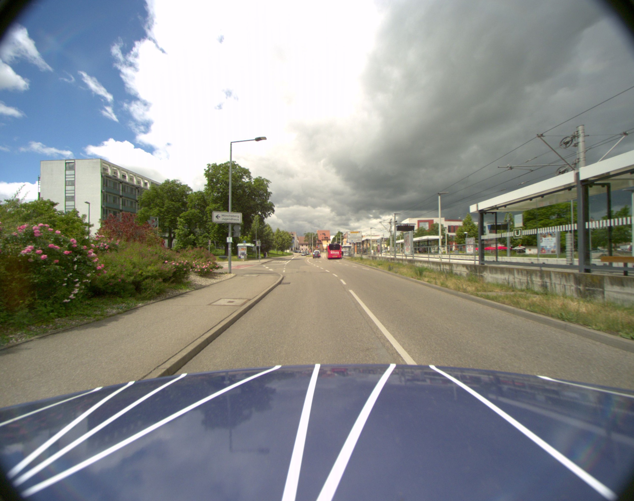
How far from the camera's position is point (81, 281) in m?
4.68

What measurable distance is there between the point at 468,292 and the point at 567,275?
110 inches

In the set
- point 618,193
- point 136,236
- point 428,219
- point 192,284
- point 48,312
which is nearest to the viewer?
point 48,312

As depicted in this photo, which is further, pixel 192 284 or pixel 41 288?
pixel 192 284

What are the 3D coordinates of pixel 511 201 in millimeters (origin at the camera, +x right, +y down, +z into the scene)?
(6664, -1773, 7673)

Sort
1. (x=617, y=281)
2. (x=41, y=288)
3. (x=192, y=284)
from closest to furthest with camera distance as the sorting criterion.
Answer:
(x=41, y=288)
(x=617, y=281)
(x=192, y=284)

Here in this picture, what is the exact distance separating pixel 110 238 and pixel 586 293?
1683 centimetres

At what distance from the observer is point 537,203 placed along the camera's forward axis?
22.3ft

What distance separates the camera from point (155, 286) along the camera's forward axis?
6.47 meters

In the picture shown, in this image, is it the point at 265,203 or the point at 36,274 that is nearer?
the point at 36,274

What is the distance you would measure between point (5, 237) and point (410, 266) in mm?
16497

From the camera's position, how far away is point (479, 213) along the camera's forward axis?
9.31 m

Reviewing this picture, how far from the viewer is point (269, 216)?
147ft

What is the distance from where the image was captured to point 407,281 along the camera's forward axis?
10857mm

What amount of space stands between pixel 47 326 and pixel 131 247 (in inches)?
231

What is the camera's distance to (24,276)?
155 inches

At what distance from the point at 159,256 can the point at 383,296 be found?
8.31 meters

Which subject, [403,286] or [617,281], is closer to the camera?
[617,281]

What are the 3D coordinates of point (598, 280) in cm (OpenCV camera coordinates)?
(738, 72, 586)

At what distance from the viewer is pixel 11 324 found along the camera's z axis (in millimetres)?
3718

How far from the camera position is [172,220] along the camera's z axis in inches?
1684

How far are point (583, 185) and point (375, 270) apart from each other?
12256mm

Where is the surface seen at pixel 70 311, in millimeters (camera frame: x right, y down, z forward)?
(-5079, 1198, 4568)
